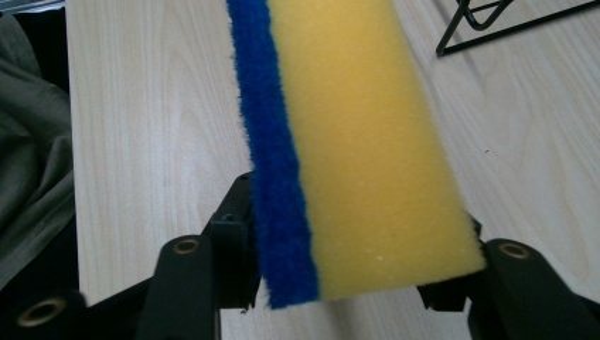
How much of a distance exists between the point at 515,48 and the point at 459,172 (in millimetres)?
88

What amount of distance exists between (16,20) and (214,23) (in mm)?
242

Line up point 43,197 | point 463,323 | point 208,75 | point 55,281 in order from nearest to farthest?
point 463,323
point 208,75
point 55,281
point 43,197

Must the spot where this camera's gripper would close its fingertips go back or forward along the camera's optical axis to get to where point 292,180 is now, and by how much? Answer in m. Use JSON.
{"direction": "back", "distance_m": 0.059}

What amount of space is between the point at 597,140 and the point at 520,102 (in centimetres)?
4.3

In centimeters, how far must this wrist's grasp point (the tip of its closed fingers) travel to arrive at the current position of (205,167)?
8.5

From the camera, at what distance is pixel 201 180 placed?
0.553ft

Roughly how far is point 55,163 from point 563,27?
1.291ft

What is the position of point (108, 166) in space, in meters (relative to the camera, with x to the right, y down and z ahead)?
(-0.108, -0.003, 0.174)

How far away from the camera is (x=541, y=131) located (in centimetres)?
16.7

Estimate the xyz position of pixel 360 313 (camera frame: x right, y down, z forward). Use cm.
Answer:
(2.9, 6.8, 14.6)

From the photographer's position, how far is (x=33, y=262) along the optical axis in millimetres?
239

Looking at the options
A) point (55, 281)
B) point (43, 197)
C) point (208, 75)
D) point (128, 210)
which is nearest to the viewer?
point (128, 210)

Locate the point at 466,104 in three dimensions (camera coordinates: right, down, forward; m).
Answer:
(0.095, -0.038, 0.173)

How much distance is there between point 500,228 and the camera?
0.153m

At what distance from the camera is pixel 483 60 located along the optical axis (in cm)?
18.1

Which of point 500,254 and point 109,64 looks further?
point 109,64

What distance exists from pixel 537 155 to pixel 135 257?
219mm

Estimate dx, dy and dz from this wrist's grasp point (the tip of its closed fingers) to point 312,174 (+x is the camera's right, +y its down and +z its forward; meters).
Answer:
(-0.007, -0.008, -0.059)

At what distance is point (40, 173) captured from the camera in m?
0.265

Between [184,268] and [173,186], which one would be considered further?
[173,186]

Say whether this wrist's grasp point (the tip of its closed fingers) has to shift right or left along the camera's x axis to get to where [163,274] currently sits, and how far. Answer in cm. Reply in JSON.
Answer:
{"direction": "left", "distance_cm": 3.6}

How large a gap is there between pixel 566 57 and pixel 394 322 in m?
0.181

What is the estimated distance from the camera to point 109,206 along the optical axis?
0.548 feet

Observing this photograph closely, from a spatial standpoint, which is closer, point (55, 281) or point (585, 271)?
point (585, 271)

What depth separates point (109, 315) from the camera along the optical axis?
62 mm

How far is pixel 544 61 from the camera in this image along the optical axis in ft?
0.586
